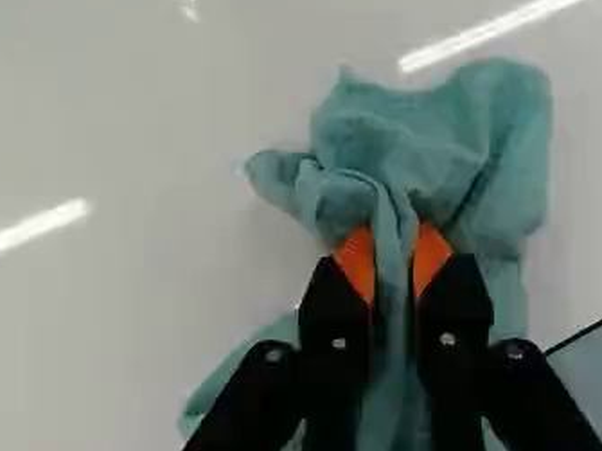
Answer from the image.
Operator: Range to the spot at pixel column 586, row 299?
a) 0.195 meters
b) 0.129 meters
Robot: a
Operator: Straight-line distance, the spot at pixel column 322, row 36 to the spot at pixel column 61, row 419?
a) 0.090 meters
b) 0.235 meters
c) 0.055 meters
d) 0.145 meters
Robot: b
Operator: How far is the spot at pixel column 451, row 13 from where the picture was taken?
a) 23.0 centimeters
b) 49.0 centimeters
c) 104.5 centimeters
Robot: a
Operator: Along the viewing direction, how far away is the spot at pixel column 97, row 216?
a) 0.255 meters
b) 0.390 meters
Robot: a
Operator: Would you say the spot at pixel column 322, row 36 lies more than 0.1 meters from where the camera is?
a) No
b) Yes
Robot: b
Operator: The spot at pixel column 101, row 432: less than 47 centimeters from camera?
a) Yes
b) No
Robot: a
